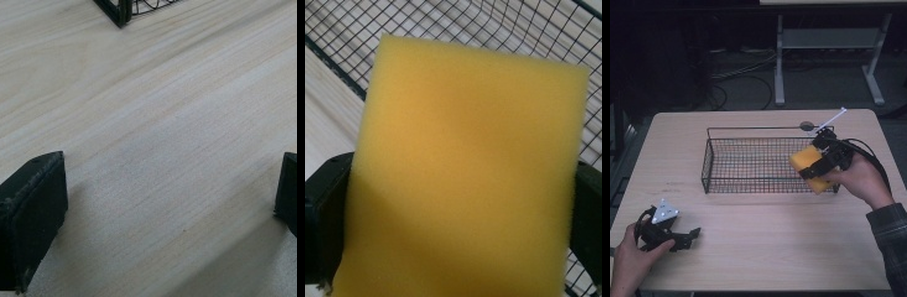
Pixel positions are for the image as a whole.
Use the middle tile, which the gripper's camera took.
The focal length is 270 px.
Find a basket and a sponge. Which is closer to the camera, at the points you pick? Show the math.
Basket: at (350, 37), depth ~ 26.9 cm
Sponge: at (467, 161), depth ~ 7.9 cm
Compare the depths: 7.9 < 26.9
Closer: sponge
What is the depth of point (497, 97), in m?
0.081
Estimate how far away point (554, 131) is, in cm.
8.0
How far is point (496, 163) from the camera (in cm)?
7.9
